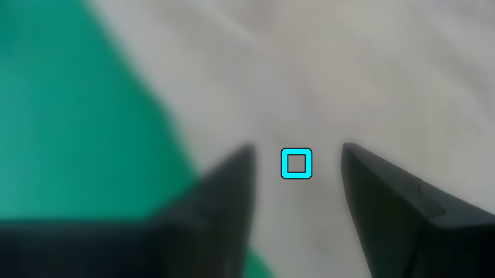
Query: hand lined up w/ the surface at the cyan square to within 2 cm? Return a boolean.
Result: false
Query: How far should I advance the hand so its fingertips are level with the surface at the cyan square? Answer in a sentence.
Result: Along where the gripper points, the separation between its tips and the surface at the cyan square is 6.0 cm.
